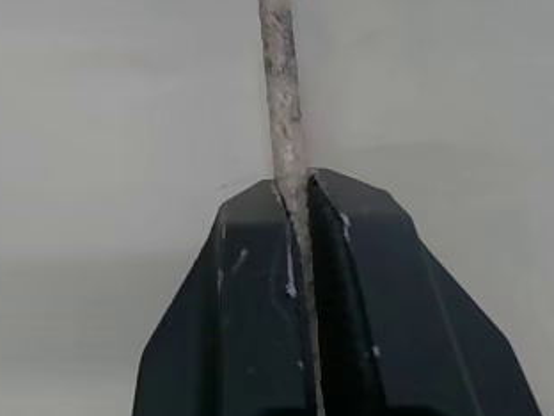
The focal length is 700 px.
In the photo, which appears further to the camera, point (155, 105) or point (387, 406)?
point (155, 105)

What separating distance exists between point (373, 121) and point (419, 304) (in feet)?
0.164

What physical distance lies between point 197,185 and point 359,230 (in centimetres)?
3.8

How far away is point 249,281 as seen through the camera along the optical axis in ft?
0.228

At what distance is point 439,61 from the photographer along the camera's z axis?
12.1 cm

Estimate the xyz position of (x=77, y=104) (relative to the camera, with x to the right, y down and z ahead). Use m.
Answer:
(-0.034, -0.018, 0.116)

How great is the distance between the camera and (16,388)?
9.7 cm

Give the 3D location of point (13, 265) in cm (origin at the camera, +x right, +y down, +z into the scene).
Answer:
(-4.0, 0.9, 10.4)

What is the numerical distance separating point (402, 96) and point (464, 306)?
5.3cm

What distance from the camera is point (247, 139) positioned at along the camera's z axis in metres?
0.109

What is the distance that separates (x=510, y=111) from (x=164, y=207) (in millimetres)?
59

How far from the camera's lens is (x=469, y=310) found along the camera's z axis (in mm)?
71

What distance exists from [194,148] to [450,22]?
52mm

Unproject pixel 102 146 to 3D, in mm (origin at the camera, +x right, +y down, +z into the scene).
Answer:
(-29, -10, 112)

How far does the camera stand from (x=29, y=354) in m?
0.099

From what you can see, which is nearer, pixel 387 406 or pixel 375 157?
pixel 387 406

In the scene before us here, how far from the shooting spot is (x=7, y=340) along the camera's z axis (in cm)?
9.9

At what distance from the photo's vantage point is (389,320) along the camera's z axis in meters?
0.067

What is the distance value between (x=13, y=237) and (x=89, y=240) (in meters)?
0.012

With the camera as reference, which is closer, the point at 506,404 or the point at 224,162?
the point at 506,404

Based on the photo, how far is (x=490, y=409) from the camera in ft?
0.210
